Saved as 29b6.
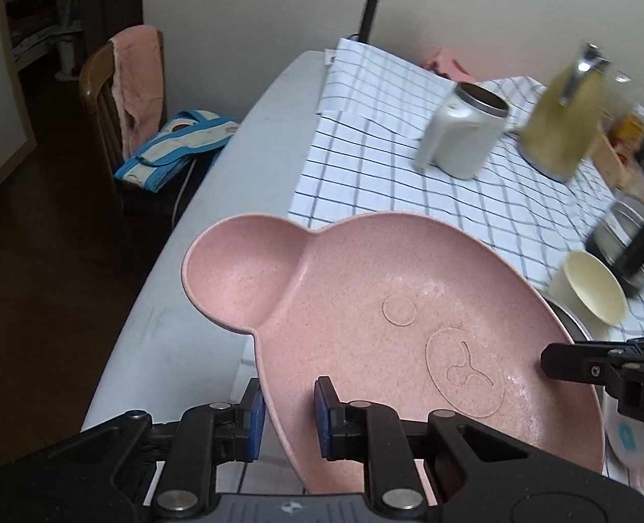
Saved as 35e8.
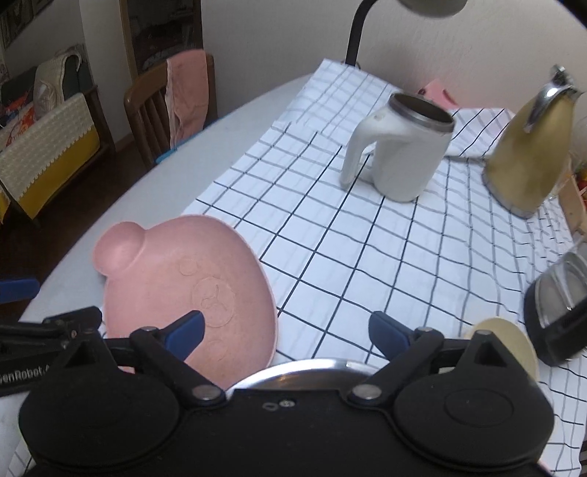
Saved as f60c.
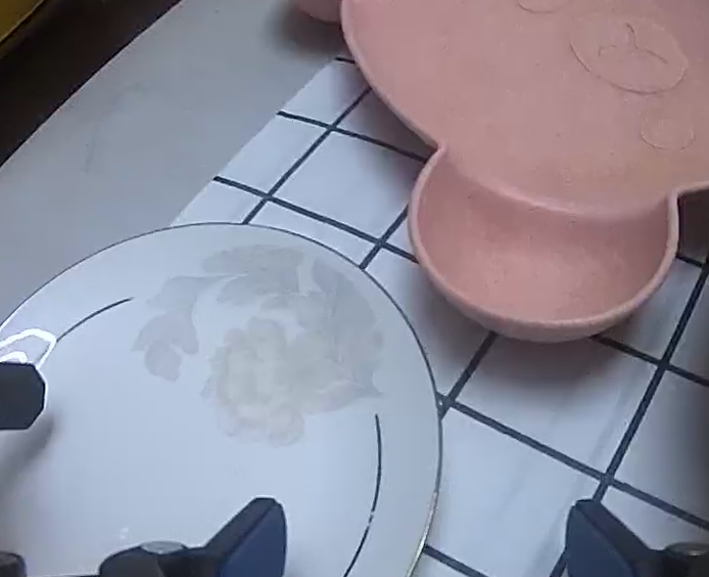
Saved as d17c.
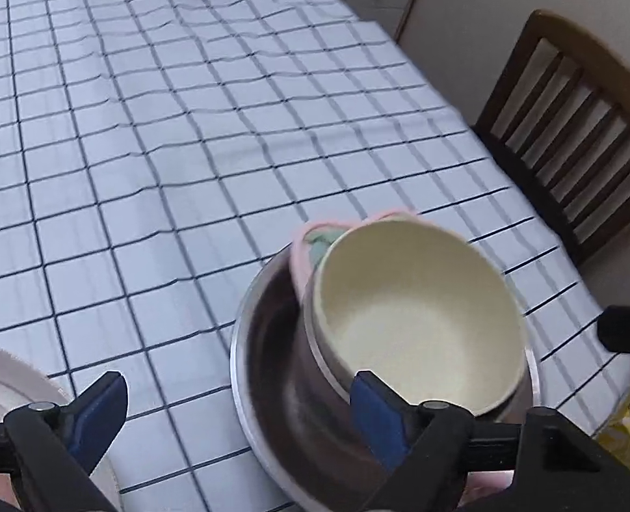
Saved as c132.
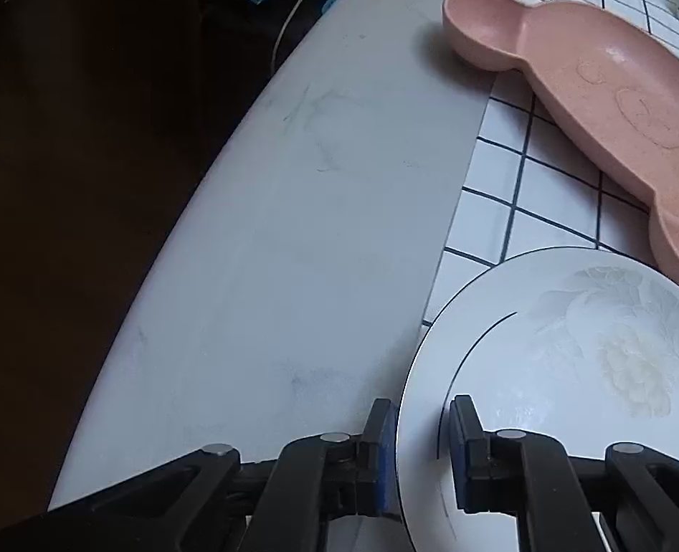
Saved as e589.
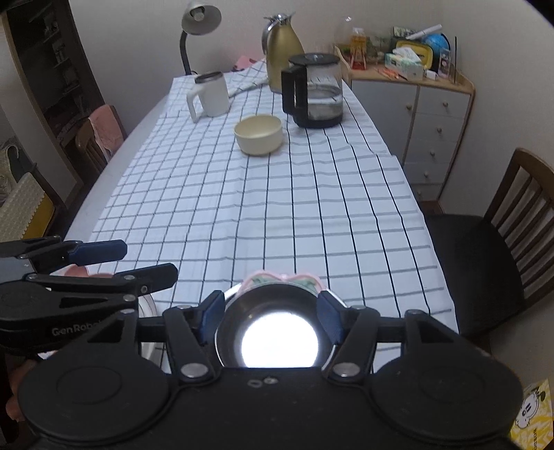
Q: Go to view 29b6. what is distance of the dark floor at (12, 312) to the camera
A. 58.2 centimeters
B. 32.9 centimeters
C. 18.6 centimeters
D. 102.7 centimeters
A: D. 102.7 centimeters
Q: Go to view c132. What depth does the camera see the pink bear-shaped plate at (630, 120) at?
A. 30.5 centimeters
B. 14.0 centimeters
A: A. 30.5 centimeters
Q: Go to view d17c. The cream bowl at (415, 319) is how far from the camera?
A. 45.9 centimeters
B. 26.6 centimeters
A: B. 26.6 centimeters
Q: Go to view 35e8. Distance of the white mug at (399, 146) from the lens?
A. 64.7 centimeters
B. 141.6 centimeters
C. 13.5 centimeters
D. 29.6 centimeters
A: D. 29.6 centimeters
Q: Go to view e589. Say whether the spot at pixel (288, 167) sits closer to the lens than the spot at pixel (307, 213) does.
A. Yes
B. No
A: B. No
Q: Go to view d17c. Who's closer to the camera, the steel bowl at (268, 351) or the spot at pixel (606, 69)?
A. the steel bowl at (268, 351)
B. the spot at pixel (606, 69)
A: A. the steel bowl at (268, 351)
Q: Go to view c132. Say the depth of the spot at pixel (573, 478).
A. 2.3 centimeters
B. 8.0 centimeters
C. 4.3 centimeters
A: B. 8.0 centimeters
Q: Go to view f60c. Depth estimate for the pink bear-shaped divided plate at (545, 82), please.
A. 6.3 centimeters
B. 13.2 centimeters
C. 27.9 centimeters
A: C. 27.9 centimeters
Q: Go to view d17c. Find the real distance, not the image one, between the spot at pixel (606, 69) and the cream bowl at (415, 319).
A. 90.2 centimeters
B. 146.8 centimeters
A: A. 90.2 centimeters
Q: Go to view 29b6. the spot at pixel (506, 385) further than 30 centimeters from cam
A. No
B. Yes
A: A. No
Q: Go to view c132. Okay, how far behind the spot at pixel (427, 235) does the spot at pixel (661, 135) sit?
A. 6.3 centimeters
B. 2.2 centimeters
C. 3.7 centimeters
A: A. 6.3 centimeters
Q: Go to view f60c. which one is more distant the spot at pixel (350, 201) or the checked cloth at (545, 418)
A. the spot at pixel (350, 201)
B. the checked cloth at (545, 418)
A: A. the spot at pixel (350, 201)
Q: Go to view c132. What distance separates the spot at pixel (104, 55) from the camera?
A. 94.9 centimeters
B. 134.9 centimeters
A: B. 134.9 centimeters
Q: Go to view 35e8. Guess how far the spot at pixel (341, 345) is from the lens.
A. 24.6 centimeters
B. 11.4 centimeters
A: A. 24.6 centimeters
